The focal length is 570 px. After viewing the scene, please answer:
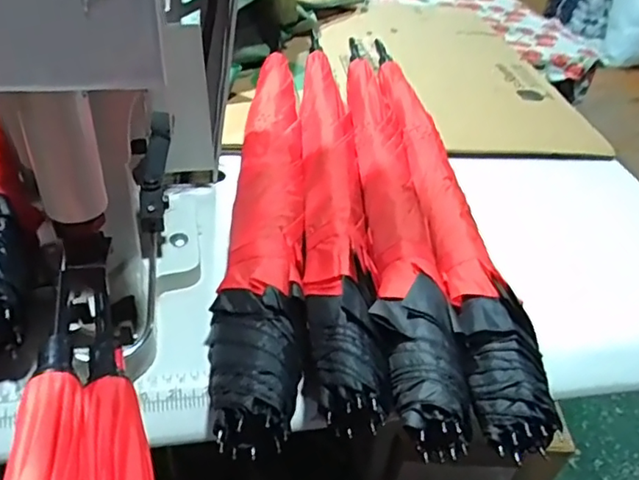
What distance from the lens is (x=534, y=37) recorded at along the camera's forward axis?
105.9 cm

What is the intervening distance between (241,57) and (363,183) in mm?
347

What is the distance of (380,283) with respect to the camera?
458 mm

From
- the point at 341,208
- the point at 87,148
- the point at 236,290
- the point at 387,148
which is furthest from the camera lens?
the point at 387,148

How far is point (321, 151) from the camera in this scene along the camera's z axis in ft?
1.927

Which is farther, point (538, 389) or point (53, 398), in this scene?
point (538, 389)

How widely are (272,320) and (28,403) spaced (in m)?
0.160

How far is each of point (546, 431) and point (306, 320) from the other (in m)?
0.177

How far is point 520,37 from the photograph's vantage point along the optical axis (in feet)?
3.504

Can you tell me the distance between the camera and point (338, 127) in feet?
2.014

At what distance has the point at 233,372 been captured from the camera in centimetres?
38.2

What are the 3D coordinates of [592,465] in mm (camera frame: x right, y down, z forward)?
(573, 473, 1201)

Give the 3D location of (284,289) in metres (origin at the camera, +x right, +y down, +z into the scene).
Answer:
(-0.027, 0.037, 0.429)

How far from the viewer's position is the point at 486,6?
118.2 centimetres

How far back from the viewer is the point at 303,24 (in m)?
0.913

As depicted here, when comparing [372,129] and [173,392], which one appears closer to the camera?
[173,392]

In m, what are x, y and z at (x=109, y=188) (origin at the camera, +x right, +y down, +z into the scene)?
(-0.164, -0.040, 0.447)

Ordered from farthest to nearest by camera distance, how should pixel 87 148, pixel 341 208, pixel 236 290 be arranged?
pixel 341 208
pixel 236 290
pixel 87 148

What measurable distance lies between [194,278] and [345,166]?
0.589 feet

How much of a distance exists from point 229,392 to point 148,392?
84 mm

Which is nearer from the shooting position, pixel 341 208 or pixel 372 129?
pixel 341 208

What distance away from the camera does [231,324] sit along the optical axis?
41.4 cm
